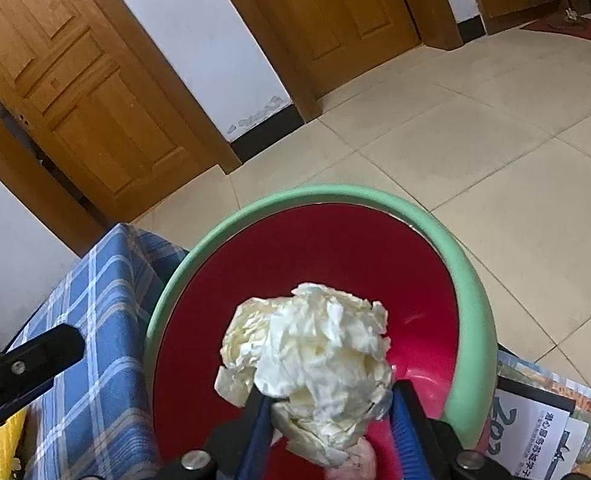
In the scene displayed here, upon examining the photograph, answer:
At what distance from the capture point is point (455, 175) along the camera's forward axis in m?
1.013

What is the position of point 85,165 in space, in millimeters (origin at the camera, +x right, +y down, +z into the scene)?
(-1179, -453, 1841)

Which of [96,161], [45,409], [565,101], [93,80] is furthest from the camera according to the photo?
[96,161]

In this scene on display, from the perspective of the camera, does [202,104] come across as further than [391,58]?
No

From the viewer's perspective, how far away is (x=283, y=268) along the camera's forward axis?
1.009 ft

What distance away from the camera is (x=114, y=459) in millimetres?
161

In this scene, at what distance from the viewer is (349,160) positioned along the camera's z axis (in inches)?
52.69

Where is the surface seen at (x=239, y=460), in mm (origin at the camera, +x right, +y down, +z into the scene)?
(-13, 46, 69)

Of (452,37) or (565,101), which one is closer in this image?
(565,101)

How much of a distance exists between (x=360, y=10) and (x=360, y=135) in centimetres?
89.6

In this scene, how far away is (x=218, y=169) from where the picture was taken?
75.07 inches

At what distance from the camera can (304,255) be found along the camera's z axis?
0.980ft

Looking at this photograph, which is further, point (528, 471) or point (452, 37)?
point (452, 37)

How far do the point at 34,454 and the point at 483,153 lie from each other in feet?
3.974

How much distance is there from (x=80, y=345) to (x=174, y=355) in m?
0.140

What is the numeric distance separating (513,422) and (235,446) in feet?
1.114

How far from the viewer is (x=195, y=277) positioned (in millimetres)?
290

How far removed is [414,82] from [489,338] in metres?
1.709

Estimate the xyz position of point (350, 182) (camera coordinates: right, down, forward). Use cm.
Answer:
(18.1, -19.6, 123.9)

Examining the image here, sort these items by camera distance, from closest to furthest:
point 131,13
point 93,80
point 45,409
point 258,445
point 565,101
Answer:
point 258,445
point 45,409
point 565,101
point 131,13
point 93,80

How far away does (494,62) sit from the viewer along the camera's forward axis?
141.2cm

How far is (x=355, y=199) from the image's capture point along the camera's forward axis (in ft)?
0.777

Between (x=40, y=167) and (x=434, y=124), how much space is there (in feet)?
6.273
